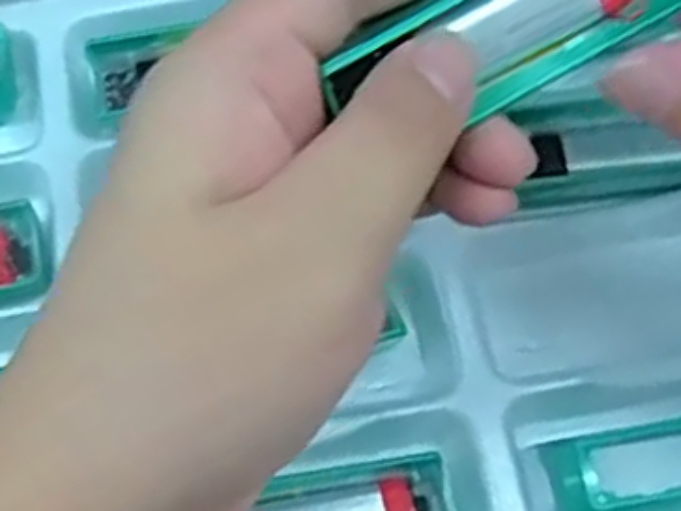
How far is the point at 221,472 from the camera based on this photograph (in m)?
0.189

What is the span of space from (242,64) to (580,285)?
18.1 cm

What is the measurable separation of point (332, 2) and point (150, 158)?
0.173 feet

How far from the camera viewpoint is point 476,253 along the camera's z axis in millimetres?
347

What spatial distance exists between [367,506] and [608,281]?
10.5cm

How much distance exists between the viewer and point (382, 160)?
0.209 metres

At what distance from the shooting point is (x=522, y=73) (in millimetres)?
239

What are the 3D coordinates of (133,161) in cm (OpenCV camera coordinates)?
(-3.8, -1.7, 20.3)

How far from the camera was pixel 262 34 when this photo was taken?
21.0 centimetres

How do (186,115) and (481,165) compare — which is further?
(481,165)

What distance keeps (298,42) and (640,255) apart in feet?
0.575

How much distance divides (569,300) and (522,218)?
30 millimetres

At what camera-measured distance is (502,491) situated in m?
0.319

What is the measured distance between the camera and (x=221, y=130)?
201 millimetres

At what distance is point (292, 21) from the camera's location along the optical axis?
0.709 feet

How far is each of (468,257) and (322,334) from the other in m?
0.158

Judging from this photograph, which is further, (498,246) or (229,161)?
(498,246)

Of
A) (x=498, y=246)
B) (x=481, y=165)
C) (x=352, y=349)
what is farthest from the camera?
(x=498, y=246)

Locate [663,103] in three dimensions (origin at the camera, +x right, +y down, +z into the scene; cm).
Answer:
(6.6, -3.1, 23.2)

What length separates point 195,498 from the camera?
0.628 ft

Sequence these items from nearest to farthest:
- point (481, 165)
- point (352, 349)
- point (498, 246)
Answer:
point (352, 349)
point (481, 165)
point (498, 246)

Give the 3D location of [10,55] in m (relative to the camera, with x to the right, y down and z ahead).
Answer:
(-0.110, -0.067, 0.360)
